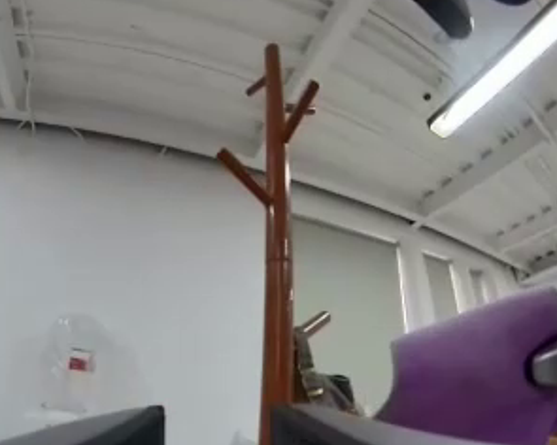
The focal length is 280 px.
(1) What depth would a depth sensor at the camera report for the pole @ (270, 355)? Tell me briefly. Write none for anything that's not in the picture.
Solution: In camera coordinates, the pole @ (270, 355) has a depth of 27 centimeters.
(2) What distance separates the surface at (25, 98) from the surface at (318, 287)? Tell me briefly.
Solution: The surface at (25, 98) and the surface at (318, 287) are 260 centimeters apart.
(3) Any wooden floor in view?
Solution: No.
